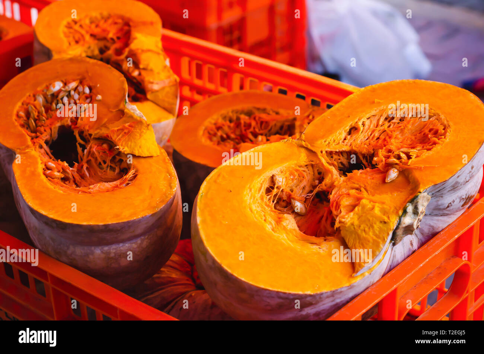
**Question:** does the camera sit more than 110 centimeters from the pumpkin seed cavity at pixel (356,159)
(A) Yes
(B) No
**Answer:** B

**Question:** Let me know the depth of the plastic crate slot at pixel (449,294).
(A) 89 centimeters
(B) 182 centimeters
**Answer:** A

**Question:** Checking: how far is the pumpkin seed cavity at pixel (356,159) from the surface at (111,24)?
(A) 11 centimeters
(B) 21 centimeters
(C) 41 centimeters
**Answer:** C

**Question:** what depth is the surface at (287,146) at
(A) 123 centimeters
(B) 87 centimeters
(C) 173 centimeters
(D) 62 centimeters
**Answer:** B

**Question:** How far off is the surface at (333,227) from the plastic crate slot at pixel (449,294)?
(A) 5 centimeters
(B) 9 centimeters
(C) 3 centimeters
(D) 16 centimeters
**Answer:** D

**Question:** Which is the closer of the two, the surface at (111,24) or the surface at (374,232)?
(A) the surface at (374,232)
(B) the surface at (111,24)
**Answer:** A

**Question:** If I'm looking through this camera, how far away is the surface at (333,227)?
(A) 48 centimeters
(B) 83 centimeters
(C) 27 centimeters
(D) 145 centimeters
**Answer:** B

